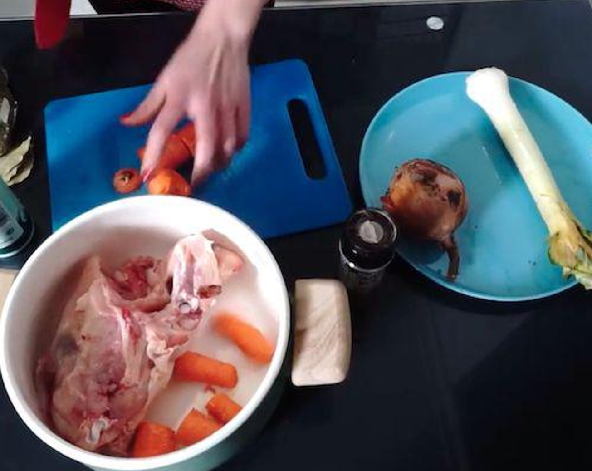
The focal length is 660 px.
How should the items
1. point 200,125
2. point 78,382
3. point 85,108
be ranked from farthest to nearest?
point 85,108 → point 200,125 → point 78,382

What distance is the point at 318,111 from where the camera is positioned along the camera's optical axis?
0.78m

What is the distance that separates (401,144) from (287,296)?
322 millimetres

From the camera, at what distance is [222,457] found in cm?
56

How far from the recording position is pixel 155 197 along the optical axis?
55 cm

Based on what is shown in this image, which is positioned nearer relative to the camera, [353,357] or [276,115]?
[353,357]

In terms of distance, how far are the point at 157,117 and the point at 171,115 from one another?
0.02 meters

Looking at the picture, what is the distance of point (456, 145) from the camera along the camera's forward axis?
78 centimetres

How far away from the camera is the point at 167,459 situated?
462 millimetres

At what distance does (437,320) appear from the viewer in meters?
0.68

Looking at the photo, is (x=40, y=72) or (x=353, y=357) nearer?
(x=353, y=357)

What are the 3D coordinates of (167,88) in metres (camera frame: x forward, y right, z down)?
(0.64, -0.12, -0.14)

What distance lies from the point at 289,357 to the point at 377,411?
0.12 metres

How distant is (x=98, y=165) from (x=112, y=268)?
0.17 meters

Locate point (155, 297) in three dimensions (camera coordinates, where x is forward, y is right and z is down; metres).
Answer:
(0.59, -0.12, 0.06)

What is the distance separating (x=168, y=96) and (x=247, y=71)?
9 cm

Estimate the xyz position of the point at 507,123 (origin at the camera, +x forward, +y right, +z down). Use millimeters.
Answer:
(756, 241, -128)

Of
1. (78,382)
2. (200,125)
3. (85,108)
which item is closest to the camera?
(78,382)

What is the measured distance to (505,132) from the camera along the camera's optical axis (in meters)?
0.76

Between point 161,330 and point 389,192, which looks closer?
point 161,330

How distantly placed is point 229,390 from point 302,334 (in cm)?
12

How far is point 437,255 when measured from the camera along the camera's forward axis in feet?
2.28

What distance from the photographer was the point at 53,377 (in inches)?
21.2
